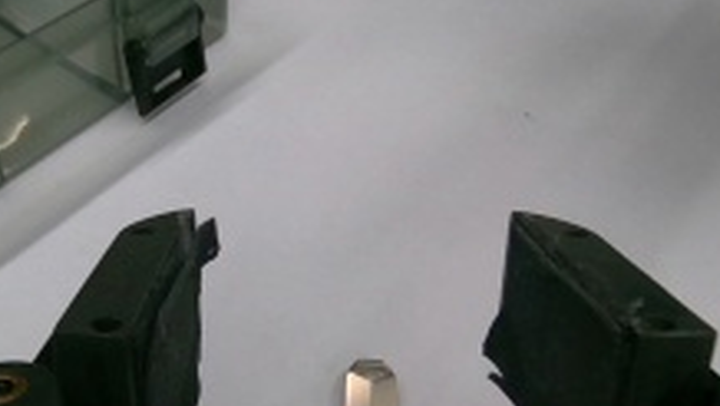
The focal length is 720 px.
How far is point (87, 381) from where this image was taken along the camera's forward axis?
0.068 metres

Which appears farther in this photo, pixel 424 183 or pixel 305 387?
pixel 424 183

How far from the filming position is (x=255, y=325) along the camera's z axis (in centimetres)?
17.5

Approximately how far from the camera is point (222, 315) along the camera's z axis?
0.175m

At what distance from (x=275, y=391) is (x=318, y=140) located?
8.5cm

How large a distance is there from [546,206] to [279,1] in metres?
0.121

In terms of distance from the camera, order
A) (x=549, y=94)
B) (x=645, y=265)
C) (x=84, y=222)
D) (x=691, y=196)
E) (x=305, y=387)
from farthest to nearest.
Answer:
(x=549, y=94) > (x=691, y=196) > (x=645, y=265) > (x=84, y=222) > (x=305, y=387)

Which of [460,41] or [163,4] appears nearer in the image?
[163,4]

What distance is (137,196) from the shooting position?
195mm

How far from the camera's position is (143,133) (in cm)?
21.1

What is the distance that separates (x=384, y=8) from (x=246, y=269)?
5.08 inches

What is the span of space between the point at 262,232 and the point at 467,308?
2.30 inches

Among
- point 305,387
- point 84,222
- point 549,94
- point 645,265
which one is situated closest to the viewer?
point 305,387

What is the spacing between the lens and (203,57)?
0.220 meters

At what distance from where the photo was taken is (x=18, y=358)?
0.520ft

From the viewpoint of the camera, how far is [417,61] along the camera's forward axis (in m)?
0.254

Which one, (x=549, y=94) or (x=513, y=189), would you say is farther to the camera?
(x=549, y=94)

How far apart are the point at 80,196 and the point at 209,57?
0.071 m

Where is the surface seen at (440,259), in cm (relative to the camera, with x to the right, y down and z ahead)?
(2.2, 1.6, 19.8)

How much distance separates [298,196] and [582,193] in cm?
8.7

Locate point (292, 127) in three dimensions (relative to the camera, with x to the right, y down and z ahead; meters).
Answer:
(-0.021, -0.023, 0.223)

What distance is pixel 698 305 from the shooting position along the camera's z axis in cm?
20.3

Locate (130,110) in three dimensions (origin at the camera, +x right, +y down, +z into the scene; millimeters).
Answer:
(-70, -28, 217)
